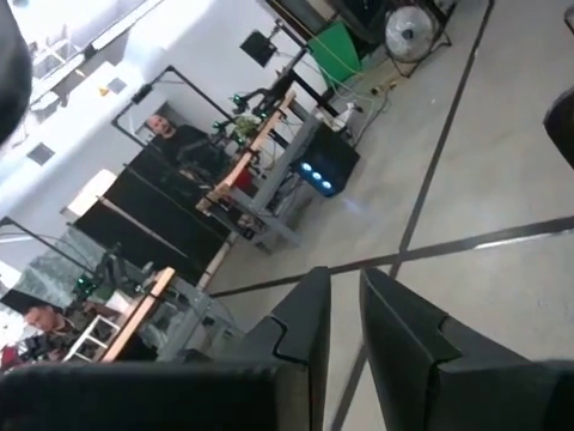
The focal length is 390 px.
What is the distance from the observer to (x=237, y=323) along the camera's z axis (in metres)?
3.306

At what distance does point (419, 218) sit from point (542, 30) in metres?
1.571

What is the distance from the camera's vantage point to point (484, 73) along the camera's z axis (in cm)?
275.0

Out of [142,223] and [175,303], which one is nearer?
[175,303]

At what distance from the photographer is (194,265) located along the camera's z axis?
500.1 centimetres

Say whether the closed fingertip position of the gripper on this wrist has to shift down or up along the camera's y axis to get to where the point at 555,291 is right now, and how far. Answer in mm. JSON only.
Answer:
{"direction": "down", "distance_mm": 244}

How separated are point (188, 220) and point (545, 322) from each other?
4363mm

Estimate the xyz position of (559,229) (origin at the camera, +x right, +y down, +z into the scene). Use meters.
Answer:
(1.060, 0.053, 1.432)

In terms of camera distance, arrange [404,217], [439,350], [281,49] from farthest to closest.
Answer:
[281,49] > [404,217] > [439,350]

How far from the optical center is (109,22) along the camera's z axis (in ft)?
14.194

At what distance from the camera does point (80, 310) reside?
3.096m

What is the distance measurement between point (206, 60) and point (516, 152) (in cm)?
367.7

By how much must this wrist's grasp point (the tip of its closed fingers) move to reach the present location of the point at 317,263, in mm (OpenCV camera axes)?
(223, 355, 2886)

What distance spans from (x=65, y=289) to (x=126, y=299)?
139.4cm

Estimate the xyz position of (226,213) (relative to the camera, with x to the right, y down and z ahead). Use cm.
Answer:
(-59.5, -1.7, 391.3)

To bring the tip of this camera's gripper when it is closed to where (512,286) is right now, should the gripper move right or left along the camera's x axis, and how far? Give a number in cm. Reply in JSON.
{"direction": "right", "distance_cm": 85.6}

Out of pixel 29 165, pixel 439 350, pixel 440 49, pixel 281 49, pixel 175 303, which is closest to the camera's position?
pixel 439 350

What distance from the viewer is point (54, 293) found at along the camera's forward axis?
402.9 cm

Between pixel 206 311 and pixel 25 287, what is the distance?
7.213ft

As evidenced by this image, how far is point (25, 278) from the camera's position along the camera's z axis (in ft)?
13.102

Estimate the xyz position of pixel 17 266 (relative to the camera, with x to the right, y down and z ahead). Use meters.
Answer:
(-2.756, 0.522, 4.103)

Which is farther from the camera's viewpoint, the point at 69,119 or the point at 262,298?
the point at 69,119

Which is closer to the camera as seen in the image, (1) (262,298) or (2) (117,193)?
(1) (262,298)

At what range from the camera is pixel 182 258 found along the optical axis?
496.9 cm

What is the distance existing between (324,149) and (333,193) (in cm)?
42.8

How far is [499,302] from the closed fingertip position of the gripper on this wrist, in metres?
1.583

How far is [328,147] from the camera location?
3.693 metres
